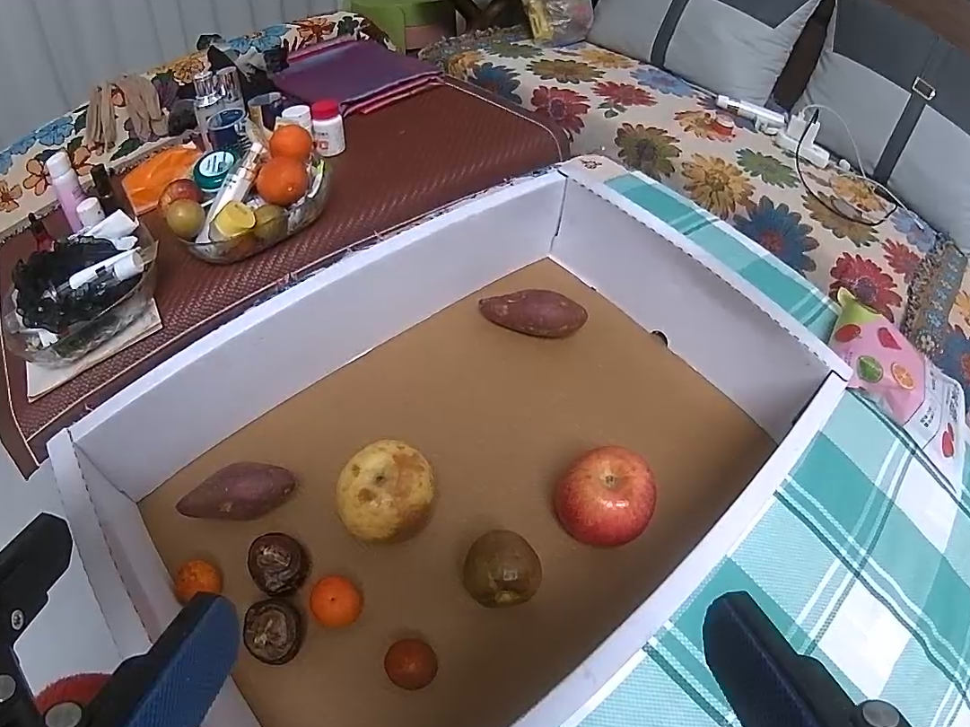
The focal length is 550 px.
Wedging a spacer between the red apple near column 606, row 494 and the yellow apple near column 387, row 482, should it be placed just left or right of the yellow apple near column 387, row 482 in the image?

right

Going from the bottom of the image toward the top, which do you get to later: the red apple near column 606, row 494 or the sweet potato near column 531, row 311?

the sweet potato

If the yellow apple near column 387, row 482 tows the red apple near column 606, row 494 behind it, which way is the pair heading in the image, right or left?

left

